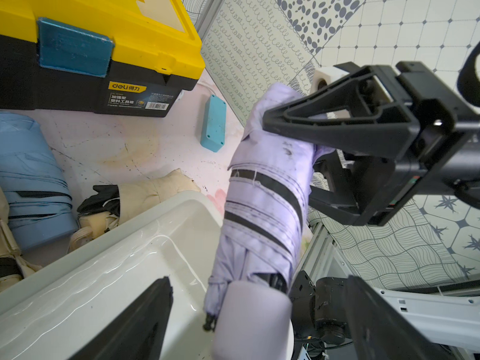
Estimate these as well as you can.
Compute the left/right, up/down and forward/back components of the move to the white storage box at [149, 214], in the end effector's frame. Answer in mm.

106 mm left / 34 mm down / 98 mm forward

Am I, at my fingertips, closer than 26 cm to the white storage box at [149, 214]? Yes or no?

yes

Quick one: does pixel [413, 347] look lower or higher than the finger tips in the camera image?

lower

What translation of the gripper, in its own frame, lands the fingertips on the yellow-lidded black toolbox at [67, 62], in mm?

232 mm left / 92 mm up / 215 mm forward

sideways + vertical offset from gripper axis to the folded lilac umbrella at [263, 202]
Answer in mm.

3 mm right / 28 mm up

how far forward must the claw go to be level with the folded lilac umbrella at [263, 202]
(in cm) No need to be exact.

3 cm

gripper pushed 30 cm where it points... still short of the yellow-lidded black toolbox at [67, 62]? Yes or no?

no

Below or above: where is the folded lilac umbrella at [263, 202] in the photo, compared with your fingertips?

above

